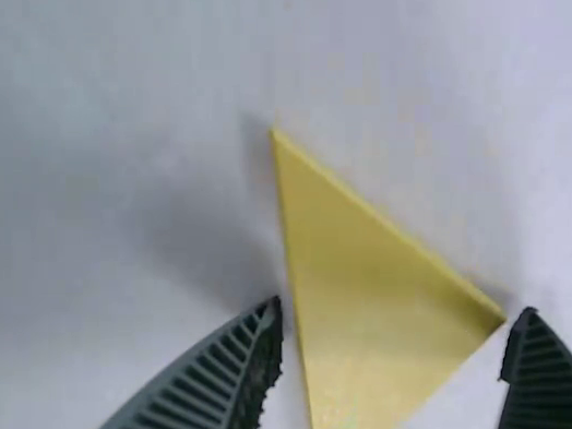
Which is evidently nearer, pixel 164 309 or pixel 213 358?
pixel 213 358

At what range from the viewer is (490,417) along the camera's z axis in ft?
0.435

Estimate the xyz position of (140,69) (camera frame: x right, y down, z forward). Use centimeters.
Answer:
(-3.1, -3.1, 10.8)

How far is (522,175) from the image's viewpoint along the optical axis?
0.113m

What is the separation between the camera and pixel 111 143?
4.41 inches

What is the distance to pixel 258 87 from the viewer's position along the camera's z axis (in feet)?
0.355

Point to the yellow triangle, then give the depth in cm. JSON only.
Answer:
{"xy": [365, 282], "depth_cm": 11.8}

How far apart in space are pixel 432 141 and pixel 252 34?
46mm

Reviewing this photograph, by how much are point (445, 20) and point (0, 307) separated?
0.402 ft

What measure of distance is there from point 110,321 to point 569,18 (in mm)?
126

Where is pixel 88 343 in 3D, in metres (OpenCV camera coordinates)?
(-0.049, 0.032, 0.126)

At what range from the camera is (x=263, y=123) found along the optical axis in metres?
0.111

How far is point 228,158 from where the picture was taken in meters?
0.113

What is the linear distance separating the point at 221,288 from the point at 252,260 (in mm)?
11

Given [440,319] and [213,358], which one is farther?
[440,319]

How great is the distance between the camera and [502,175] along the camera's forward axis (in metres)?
0.113

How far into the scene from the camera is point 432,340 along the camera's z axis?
12.2cm
